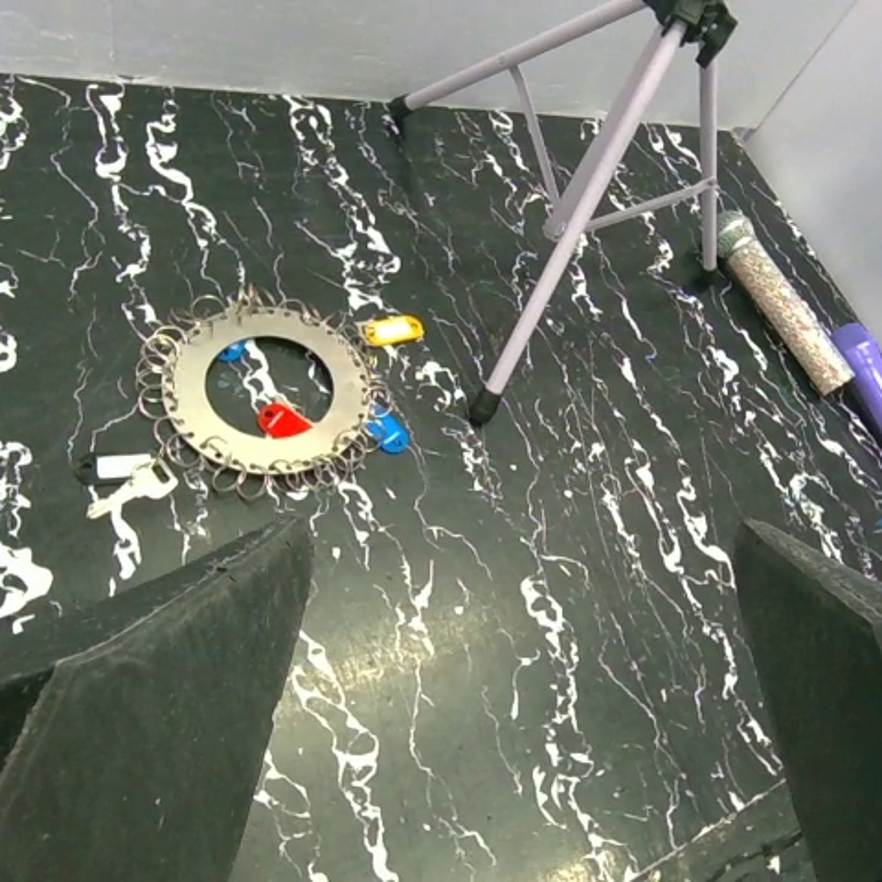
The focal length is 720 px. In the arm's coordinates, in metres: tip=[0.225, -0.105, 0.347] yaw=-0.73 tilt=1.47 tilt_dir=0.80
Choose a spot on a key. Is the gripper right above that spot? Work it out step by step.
Key: at (149, 482)
Going straight down, the gripper lands at: (289, 775)
Gap right in the picture ≈ -0.115 m
Gap up in the picture ≈ 0.160 m
Picture right, in the arm's axes = (cos(yaw), sin(yaw)) = (cos(-0.73), sin(-0.73)) = (0.745, -0.667)
Picture up, in the arm's axes = (-sin(yaw), cos(yaw)) = (0.667, 0.745)
Move = gap right × picture right + gap up × picture up = -0.115 × (0.745, -0.667) + 0.160 × (0.667, 0.745) = (0.021, 0.196) m
Target = tip + move = (0.225, -0.105) + (0.021, 0.196) = (0.246, 0.091) m
Length of the move = √(0.021² + 0.196²) = 0.197 m
Lined up (within 0.02 m)? 0.197 ≥ 0.02, so no
